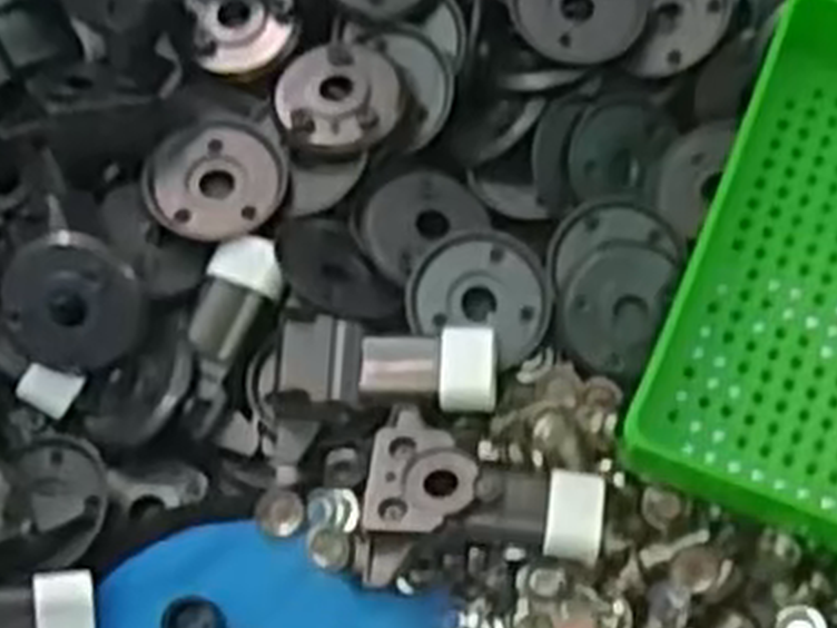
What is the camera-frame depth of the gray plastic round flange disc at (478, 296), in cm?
41.9
